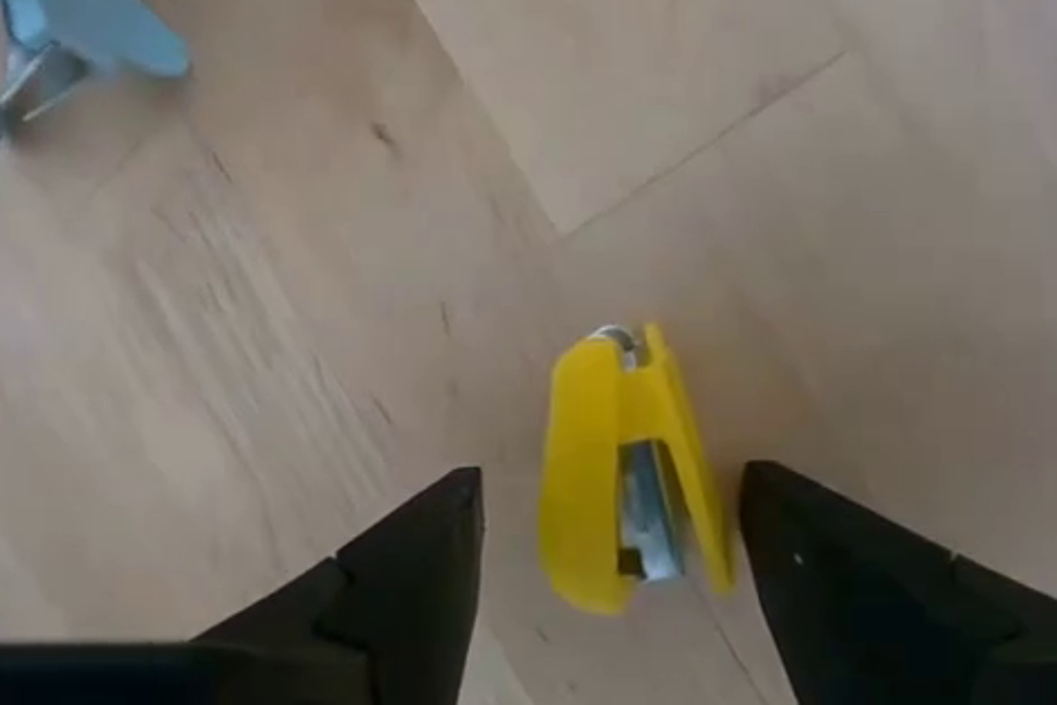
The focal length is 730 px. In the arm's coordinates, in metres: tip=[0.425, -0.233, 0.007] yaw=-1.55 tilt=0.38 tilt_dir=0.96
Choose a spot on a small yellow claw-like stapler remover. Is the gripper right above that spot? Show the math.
Small yellow claw-like stapler remover: at (629, 477)
Where the gripper would land: (611, 492)
Error right in the picture ≈ 0.004 m
Error up in the picture ≈ 0.004 m
Picture right, in the arm's axes = (cos(yaw), sin(yaw)) = (cos(-1.55), sin(-1.55)) = (0.021, -1.000)
Picture up, in the arm's axes = (-sin(yaw), cos(yaw)) = (1.000, 0.021)
Move = error right · picture right + error up · picture up = 0.004 · (0.021, -1.000) + 0.004 · (1.000, 0.021) = (0.004, -0.004) m
Target = tip + move = (0.425, -0.233) + (0.004, -0.004) = (0.429, -0.237) m
Length of the move = √(0.004² + (-0.004)²) = 0.006 m
Lined up (within 0.02 m)? 0.006 < 0.02, so yes
